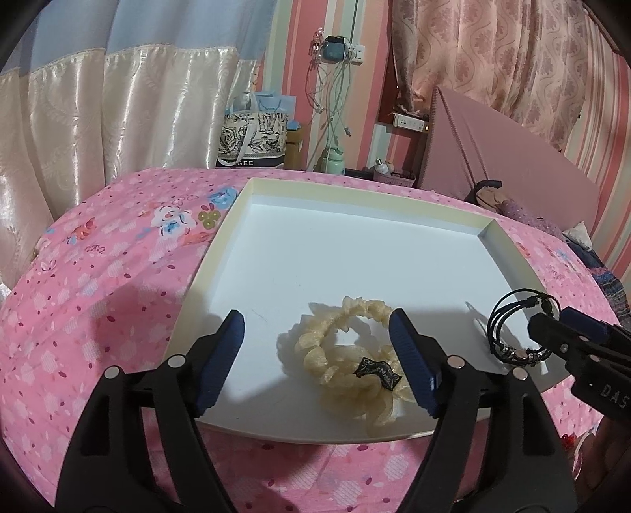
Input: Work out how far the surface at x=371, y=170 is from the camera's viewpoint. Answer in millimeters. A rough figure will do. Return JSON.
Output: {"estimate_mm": 1121}
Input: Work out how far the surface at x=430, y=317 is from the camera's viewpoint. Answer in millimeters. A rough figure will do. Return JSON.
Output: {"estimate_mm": 180}
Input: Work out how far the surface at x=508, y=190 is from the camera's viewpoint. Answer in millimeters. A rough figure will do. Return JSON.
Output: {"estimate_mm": 976}
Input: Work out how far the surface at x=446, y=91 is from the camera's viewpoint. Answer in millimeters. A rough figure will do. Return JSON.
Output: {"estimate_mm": 792}
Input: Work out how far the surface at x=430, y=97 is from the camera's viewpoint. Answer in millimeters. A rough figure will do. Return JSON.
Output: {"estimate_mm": 864}
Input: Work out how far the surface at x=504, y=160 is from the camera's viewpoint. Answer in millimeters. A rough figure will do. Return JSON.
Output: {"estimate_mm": 909}
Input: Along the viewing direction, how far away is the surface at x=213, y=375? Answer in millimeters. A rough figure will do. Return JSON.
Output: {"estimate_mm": 74}
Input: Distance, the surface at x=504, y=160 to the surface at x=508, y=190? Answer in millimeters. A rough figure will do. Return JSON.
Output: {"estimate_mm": 166}
